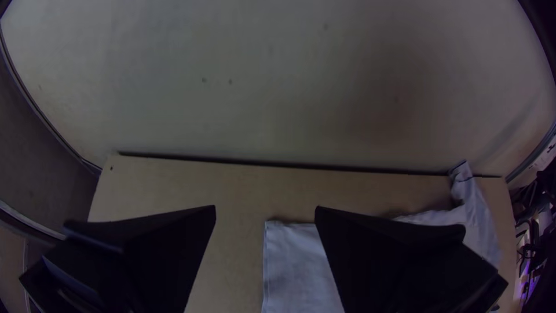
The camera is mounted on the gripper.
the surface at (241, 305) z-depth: 0.196 metres
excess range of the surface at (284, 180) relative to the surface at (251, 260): 0.060 metres
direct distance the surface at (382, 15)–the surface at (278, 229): 0.270 metres
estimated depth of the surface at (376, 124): 0.235 metres
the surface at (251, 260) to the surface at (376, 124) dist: 0.239 metres
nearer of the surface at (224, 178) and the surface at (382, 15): the surface at (382, 15)
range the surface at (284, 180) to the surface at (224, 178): 0.086 metres
